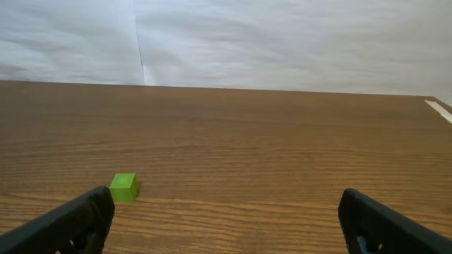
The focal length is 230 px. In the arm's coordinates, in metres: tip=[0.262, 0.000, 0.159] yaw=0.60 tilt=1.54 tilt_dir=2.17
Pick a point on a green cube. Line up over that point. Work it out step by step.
Green cube: pixel (124, 185)
Spot straight below the gripper: below the image
Error right in the image ≈ -0.130 m
Error up in the image ≈ 0.147 m
Image right, in the arm's axes = (cos(yaw), sin(yaw)) = (cos(0.60), sin(0.60)) = (0.825, 0.565)
Image up, in the arm's axes = (-sin(yaw), cos(yaw)) = (-0.565, 0.825)
Move = error right × image right + error up × image up = -0.130 × (0.825, 0.565) + 0.147 × (-0.565, 0.825) = (-0.190, 0.048) m
New position = tip + move = (0.262, 0.000) + (-0.190, 0.048) = (0.072, 0.048) m
Length of the move = √((-0.190)² + 0.048²) = 0.196 m
Lined up before the move (within 0.02 m)? 0.196 ≥ 0.02, so no
